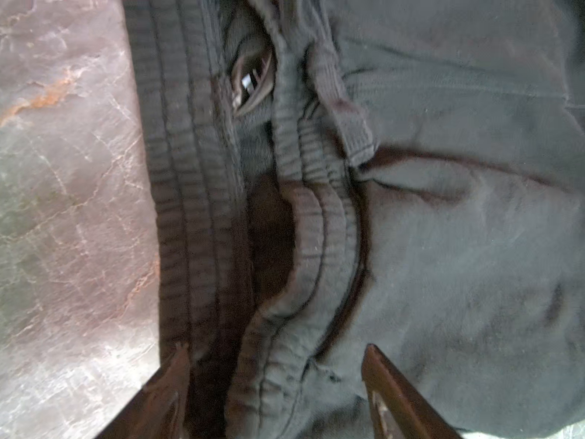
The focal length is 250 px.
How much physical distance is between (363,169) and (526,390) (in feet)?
0.579

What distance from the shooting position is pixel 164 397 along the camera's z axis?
0.234 ft

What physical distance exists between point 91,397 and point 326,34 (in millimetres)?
219

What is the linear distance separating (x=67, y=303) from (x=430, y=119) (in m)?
0.232

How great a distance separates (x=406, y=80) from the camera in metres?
0.157

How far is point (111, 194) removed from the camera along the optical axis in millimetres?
129

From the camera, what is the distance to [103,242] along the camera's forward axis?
0.128m

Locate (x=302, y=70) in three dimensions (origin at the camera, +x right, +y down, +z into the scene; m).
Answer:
(0.005, -0.074, 0.133)

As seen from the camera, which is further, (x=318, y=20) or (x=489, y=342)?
(x=489, y=342)

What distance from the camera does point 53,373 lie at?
0.398 feet

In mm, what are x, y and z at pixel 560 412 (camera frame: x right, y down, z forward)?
(179, 121, 180)

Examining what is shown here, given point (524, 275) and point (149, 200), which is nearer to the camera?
point (149, 200)

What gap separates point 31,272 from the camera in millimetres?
120

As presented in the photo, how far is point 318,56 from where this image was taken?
12.9cm

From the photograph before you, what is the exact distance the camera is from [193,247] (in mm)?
133

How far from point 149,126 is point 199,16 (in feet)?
0.210
